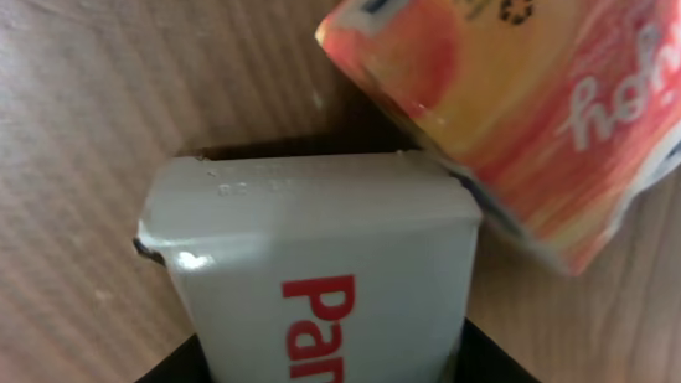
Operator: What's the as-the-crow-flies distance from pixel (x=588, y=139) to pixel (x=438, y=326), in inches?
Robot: Just about 1.5 in.
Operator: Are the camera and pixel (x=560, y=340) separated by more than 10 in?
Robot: nope
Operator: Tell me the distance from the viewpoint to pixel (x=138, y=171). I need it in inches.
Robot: 2.9 in from the camera.
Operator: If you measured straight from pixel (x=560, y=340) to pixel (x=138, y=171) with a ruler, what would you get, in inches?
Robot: My estimate is 6.0 in.
